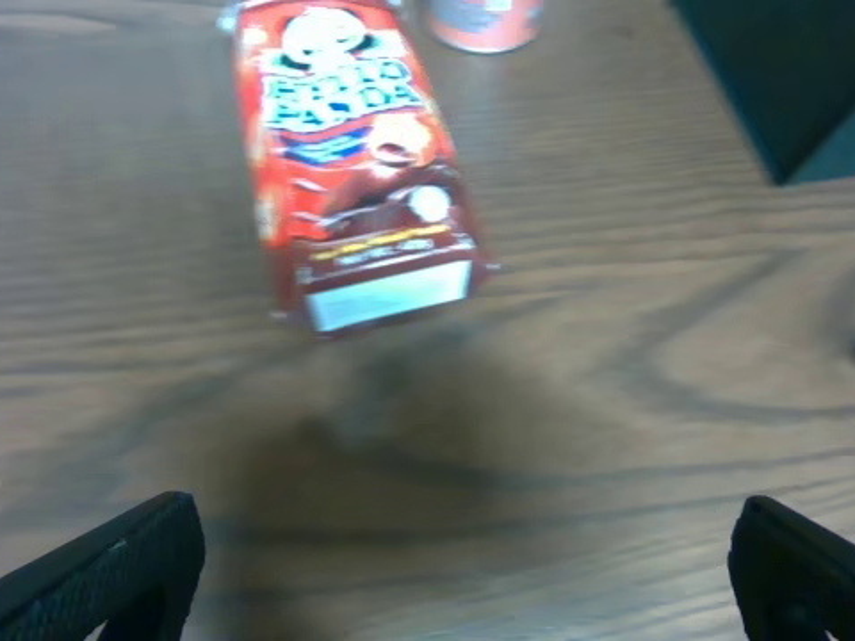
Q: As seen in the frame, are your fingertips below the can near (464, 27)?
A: Yes.
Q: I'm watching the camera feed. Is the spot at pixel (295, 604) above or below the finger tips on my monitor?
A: The spot at pixel (295, 604) appears below the finger tips in the picture.
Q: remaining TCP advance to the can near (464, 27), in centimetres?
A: Roughly 24.0 cm.
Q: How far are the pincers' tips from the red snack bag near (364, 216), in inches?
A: It measures 5.0 in.
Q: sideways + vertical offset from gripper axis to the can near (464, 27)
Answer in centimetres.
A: Go 0.2 cm to the right and 7.6 cm up.
